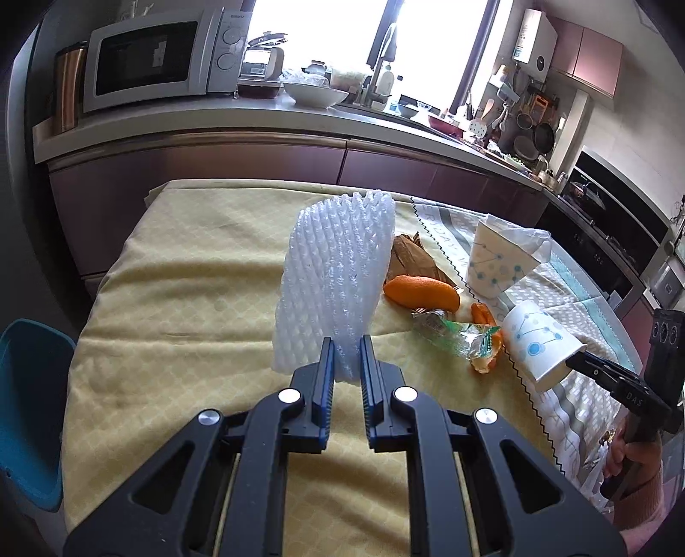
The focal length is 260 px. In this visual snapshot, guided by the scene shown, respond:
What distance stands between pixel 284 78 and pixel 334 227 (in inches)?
38.92

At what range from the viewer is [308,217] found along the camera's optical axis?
0.162 metres

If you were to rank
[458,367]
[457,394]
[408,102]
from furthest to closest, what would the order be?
[408,102] → [458,367] → [457,394]

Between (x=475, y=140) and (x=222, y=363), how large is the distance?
1.261m

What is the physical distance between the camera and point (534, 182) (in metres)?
1.114

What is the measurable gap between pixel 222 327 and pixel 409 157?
0.689 metres

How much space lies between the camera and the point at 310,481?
0.375 ft

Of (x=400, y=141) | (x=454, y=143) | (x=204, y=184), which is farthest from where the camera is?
(x=454, y=143)

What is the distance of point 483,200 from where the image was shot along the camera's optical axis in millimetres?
1002

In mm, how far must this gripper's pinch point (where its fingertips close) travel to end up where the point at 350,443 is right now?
67

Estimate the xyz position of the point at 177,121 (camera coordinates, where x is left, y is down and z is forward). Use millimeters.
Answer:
(318, -295, 361)

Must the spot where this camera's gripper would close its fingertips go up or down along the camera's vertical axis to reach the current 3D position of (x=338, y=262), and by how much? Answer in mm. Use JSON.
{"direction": "up", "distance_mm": 42}

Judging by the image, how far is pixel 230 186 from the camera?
318 millimetres

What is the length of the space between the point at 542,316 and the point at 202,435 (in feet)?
0.892

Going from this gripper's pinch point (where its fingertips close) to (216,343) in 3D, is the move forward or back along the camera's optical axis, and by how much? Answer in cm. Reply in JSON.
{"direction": "forward", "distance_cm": 3.3}

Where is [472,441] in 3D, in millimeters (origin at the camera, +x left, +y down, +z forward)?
(-38, 49, 61)

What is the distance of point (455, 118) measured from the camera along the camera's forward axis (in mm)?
1361

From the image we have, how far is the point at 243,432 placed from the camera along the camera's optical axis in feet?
0.210

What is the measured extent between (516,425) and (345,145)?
62.7cm

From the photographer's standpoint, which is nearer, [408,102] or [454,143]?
[454,143]

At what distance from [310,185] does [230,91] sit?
18.48 inches

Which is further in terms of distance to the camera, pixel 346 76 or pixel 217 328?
pixel 346 76

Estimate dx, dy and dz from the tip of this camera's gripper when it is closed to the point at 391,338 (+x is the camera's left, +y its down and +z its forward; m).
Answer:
(-0.038, 0.015, 0.080)

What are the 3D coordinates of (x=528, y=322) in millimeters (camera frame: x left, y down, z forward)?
(-172, 43, 202)

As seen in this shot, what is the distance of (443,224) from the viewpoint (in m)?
0.410

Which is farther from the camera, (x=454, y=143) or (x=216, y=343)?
(x=454, y=143)

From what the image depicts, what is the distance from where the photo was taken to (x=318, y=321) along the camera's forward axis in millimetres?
131
